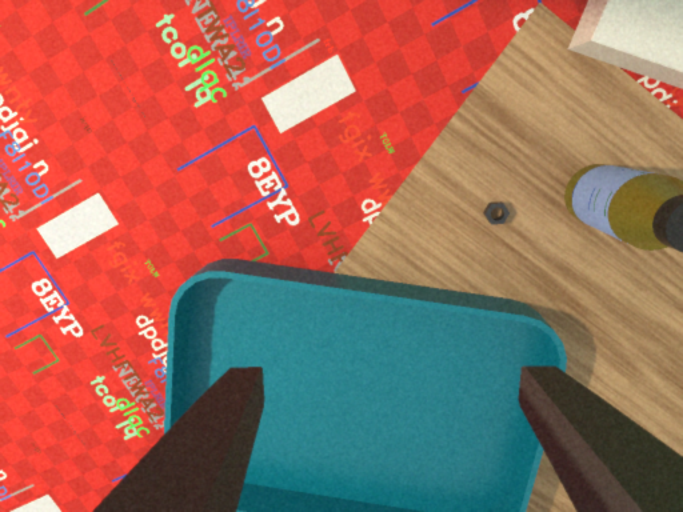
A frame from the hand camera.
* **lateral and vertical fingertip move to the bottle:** right: 154 mm / up: 14 mm
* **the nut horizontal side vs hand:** right
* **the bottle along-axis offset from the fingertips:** 179 mm
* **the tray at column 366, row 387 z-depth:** 426 mm
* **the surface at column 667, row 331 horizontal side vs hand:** right
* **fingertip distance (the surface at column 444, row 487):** 383 mm
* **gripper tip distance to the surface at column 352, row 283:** 265 mm
